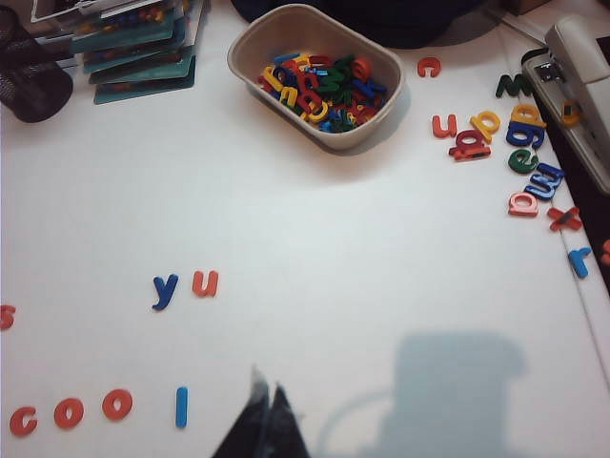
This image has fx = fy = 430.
Query: Is the distance from the camera to pixel (37, 81) greater than the distance to pixel (471, 187)?
Result: yes
Query: Does pixel (58, 97) appear closer to the camera than pixel (413, 174) in this picture?
Result: no
Query: Which of pixel (246, 426) and pixel (563, 249) is at the greater distance from the camera?
Result: pixel (563, 249)
Query: Find the real distance, not the image one, between pixel (563, 249) and pixel (37, 81). Give it in centimetres. No need to be exact. Leave out the unit.
Result: 58
